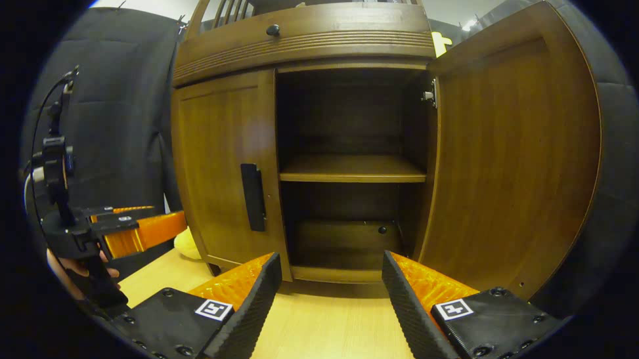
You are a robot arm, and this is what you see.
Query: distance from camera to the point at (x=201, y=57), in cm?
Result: 32.1 cm
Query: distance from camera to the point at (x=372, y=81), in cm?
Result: 45.9 cm
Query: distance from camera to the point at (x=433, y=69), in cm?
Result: 24.9 cm
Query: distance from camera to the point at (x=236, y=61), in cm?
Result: 31.3 cm
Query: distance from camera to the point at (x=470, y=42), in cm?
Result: 13.3 cm
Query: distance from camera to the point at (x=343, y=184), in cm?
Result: 70.1 cm
